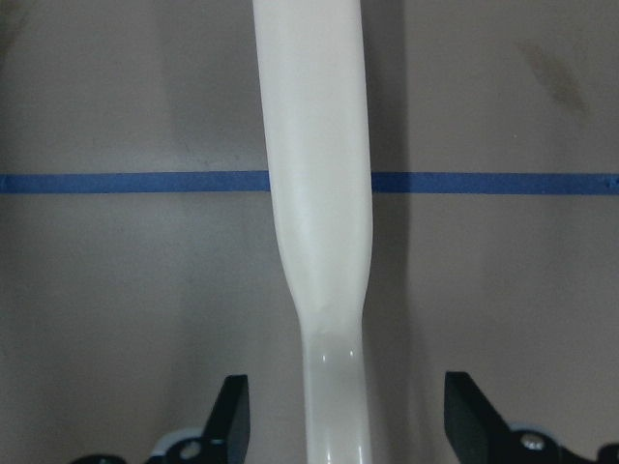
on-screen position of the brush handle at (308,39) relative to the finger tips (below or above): above
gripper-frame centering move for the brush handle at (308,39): left: 1.3 centimetres and up: 12.6 centimetres
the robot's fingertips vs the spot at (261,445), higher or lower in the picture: higher
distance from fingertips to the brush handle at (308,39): 12.8 centimetres
